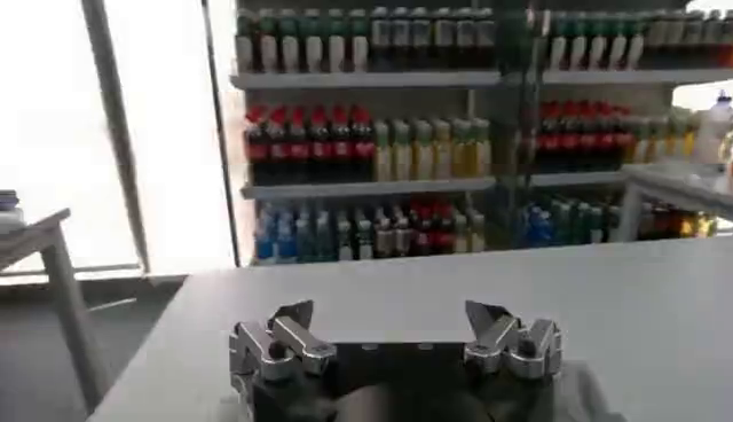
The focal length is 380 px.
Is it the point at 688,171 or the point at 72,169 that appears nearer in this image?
the point at 688,171

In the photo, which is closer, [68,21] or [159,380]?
[159,380]

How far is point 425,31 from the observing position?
123.9 cm

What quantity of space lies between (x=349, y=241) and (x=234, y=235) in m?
0.402

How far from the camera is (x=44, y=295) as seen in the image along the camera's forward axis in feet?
6.759

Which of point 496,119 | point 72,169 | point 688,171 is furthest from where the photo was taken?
point 72,169

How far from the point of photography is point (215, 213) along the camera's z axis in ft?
6.417

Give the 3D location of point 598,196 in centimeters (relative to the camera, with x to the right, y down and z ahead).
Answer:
(97.9, -8.2, 159.4)

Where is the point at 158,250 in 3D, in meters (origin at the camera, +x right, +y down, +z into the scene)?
(-1.105, 0.183, 1.986)

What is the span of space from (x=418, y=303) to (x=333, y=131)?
91.4cm

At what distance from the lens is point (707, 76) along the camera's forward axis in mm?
1372

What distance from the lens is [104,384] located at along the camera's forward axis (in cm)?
100.9

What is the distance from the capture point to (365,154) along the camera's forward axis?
1.292m

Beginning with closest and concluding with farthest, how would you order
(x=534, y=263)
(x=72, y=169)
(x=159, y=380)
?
(x=159, y=380) < (x=534, y=263) < (x=72, y=169)

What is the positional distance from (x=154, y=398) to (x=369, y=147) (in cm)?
105.8

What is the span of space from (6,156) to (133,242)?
68.4 centimetres

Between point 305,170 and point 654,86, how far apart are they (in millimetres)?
1642

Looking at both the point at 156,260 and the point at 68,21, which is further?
the point at 156,260

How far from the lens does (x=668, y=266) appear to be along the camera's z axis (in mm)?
555

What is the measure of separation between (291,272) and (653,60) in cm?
156.9

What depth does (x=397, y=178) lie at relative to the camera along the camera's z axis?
1.340 meters

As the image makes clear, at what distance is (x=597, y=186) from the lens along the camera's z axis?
5.403ft

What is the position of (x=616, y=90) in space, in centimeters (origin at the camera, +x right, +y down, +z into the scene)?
(112.2, -56.6, 168.8)
